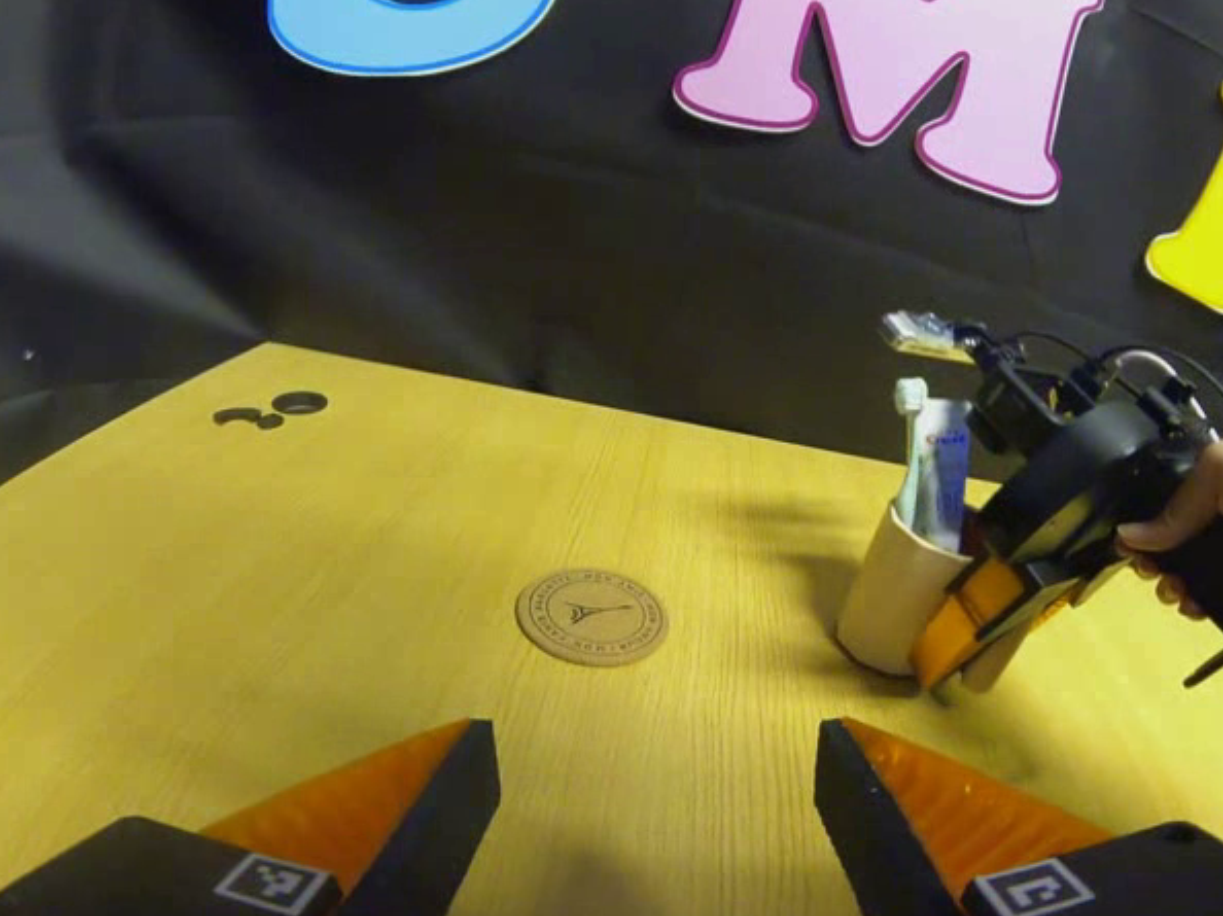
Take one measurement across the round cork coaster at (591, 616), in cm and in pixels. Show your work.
Physical span ~ 8.7 cm
Edge pixels: (514, 609), (668, 624)
Span in the image = sqrt((668 - 514)**2 + (624 - 609)**2) = 155 px
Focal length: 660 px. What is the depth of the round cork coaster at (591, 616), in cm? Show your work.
Depth = focal length * physical span / span in the image = 660 * 8.7 / 155 = 37.0 cm
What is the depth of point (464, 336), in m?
0.630
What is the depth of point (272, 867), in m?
0.068
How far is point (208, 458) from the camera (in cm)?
41.2
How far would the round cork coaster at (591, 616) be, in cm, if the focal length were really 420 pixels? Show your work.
Depth = focal length * physical span / span in the image = 420 * 8.7 / 155 = 23.6 cm
